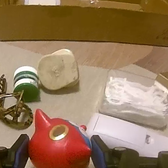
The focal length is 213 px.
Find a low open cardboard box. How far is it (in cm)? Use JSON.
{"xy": [89, 28], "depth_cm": 34.1}
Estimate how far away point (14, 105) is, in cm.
25.2
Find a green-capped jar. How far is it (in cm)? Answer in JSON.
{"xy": [25, 84], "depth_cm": 24.0}
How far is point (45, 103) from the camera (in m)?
0.256
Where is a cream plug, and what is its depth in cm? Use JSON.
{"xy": [58, 73], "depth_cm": 25.7}
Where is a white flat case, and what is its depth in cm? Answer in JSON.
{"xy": [140, 140], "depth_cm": 20.1}
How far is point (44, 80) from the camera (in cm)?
26.0
